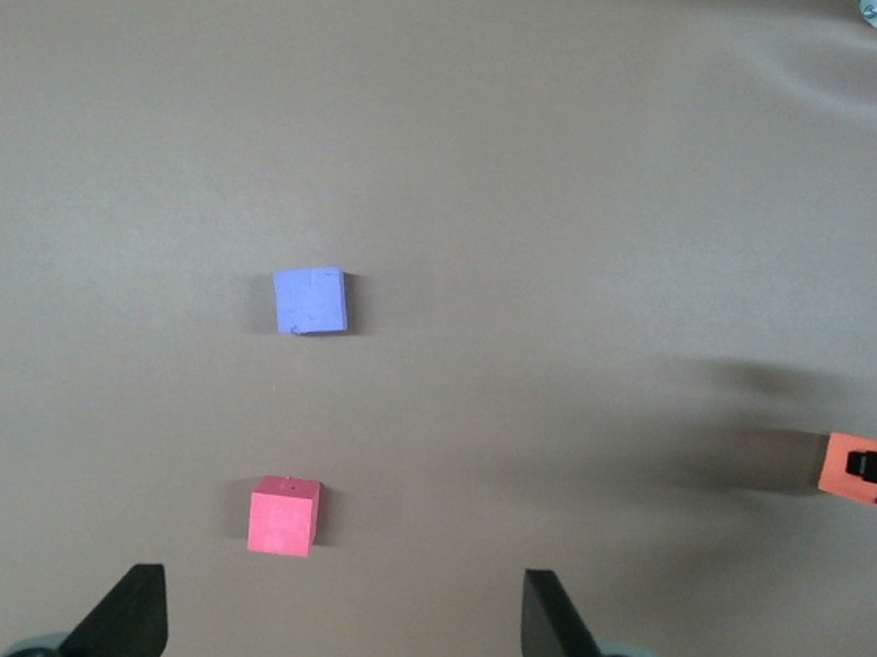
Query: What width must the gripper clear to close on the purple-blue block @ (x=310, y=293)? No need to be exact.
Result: 63 millimeters
